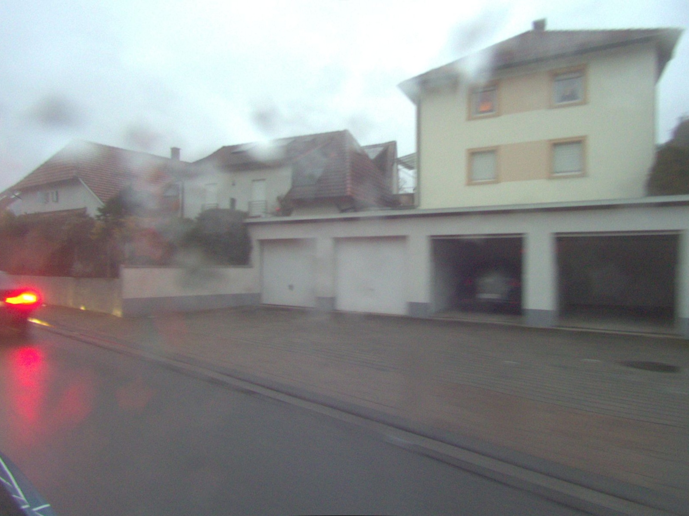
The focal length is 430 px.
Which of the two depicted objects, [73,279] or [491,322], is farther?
[73,279]

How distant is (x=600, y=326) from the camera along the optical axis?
9791 mm

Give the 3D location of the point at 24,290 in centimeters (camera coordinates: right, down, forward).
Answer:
(-596, 59, 804)

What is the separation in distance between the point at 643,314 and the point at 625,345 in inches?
202

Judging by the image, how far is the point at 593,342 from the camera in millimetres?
8191

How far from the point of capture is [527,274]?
33.0ft

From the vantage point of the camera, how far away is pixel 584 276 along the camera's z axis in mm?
14315

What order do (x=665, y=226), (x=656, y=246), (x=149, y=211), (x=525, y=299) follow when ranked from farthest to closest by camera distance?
(x=149, y=211) > (x=656, y=246) > (x=525, y=299) > (x=665, y=226)

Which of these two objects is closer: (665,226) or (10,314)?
(10,314)

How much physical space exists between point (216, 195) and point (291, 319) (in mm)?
15384

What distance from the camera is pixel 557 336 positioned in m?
8.88

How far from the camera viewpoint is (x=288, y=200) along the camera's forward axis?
1819 cm

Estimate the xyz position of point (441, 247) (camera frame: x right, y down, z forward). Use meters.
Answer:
(2.76, -0.28, 12.25)

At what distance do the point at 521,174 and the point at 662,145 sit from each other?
4933mm

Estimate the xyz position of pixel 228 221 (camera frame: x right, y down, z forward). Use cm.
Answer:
(-359, -110, 1330)

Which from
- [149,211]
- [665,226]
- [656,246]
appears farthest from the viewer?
[149,211]

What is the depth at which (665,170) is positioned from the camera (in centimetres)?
1396

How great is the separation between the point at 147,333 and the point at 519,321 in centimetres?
985

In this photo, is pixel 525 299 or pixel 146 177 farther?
pixel 146 177

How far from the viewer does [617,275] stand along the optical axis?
1391 centimetres

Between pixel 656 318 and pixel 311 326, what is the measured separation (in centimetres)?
917

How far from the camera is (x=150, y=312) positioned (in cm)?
1182

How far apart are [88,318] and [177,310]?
7.56 ft
